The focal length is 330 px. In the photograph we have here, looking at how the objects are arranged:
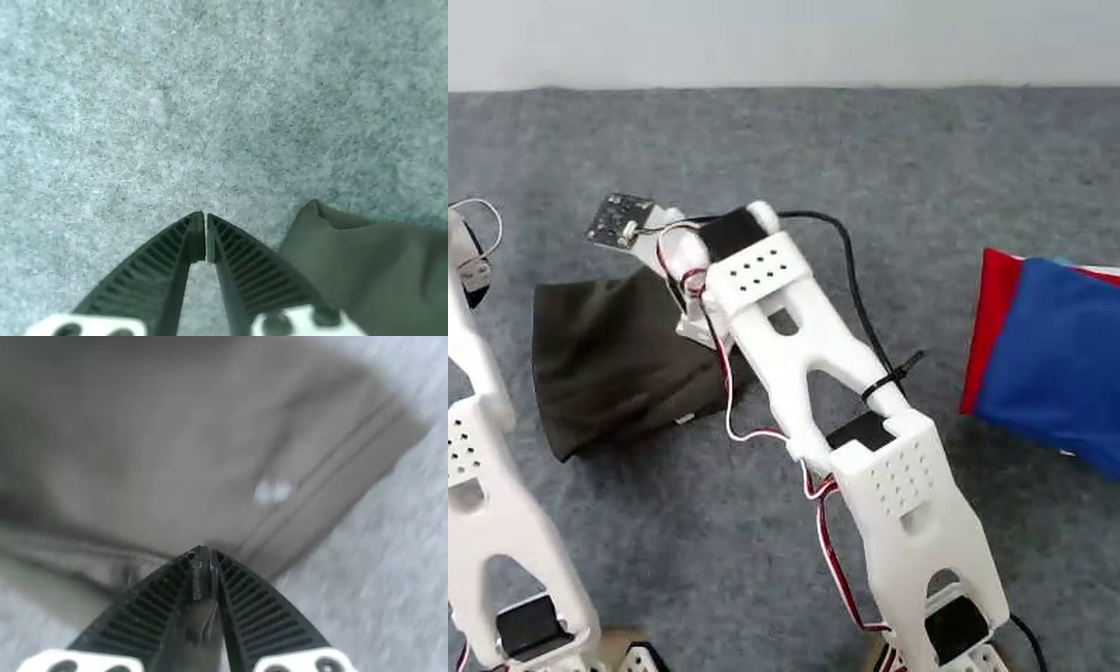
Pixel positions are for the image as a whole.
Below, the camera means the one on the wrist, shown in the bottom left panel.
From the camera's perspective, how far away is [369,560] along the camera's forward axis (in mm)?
179

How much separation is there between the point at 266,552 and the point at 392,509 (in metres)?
0.071

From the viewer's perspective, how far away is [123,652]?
0.258 feet

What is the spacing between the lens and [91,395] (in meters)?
0.136

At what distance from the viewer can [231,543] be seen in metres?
0.156

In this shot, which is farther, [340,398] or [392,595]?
[392,595]

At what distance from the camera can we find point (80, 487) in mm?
146

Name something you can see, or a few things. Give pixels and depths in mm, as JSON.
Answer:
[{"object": "olive shirt", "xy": [176, 439], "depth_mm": 144}]

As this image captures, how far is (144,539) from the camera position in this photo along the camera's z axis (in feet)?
0.502

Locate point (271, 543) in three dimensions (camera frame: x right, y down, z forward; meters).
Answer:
(0.023, 0.019, 0.157)

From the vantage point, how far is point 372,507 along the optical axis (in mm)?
169

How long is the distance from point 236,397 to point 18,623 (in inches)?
6.18

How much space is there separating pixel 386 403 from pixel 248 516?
0.081m

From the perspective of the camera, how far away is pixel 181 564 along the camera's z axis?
0.397ft

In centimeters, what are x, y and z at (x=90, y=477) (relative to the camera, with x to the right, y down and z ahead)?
(-5.9, -1.2, 14.5)

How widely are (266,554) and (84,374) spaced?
4.41 inches
